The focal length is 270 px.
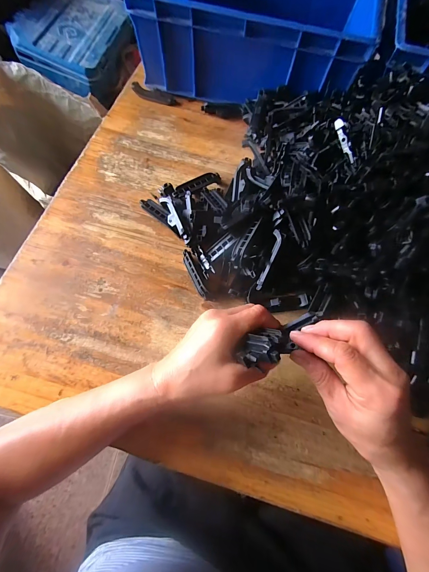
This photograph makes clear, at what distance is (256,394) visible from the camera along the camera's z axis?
0.979ft

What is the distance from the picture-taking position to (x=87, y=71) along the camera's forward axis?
2.983 ft

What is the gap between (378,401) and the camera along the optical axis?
0.184 meters

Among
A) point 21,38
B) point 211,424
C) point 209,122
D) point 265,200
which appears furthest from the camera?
point 21,38

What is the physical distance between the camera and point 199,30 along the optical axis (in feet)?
1.200

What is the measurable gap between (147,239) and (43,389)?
0.213 meters

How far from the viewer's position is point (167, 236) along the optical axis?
0.364m

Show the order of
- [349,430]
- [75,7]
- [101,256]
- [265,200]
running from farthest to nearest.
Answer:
[75,7]
[101,256]
[265,200]
[349,430]

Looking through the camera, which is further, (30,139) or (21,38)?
(21,38)

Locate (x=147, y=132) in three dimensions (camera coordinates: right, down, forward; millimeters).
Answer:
(-110, -250, 432)

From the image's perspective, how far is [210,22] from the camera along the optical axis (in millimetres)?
355

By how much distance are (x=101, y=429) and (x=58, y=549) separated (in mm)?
1002

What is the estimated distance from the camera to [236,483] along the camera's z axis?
0.265 meters

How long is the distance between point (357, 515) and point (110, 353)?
30.0 centimetres

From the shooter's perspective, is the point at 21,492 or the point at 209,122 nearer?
the point at 21,492

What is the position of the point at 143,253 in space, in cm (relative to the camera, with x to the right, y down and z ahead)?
(-9.4, -4.3, 35.2)

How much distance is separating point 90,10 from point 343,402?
147.1 cm

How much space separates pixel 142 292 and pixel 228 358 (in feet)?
0.529

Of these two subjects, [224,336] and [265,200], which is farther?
[265,200]

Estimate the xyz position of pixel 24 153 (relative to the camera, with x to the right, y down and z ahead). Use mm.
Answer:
(-519, -360, 725)

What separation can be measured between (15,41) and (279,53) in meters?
1.012

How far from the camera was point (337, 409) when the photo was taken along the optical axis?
0.210m

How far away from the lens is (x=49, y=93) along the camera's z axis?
633 mm
